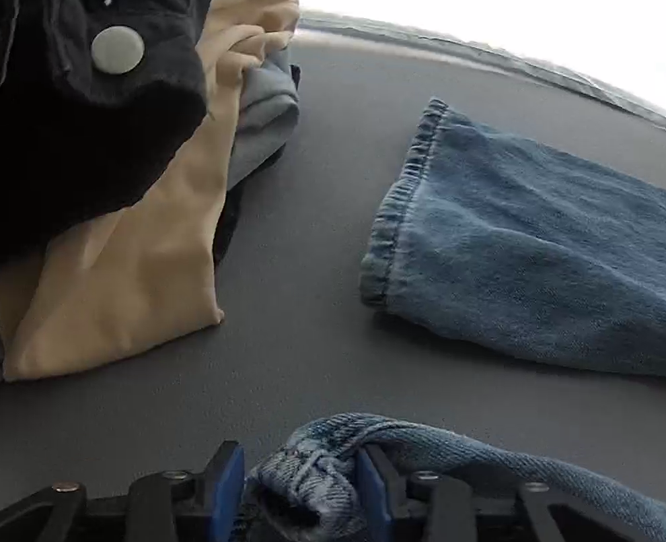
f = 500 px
Can you tell if the spot at pixel (557, 376) is closer to the camera than the spot at pixel (297, 159)? Yes
which of the spot at pixel (654, 28) and the spot at pixel (72, 408) does the camera see from farther away The spot at pixel (654, 28)
Find the distance between the spot at pixel (543, 289) and the spot at pixel (297, 159). Answer in cm. 18.1 centimeters
distance camera the spot at pixel (543, 289)
Answer in cm. 22.6 centimeters
Please compare the spot at pixel (408, 70) and the spot at pixel (104, 460) and say which is nearer to the camera. The spot at pixel (104, 460)
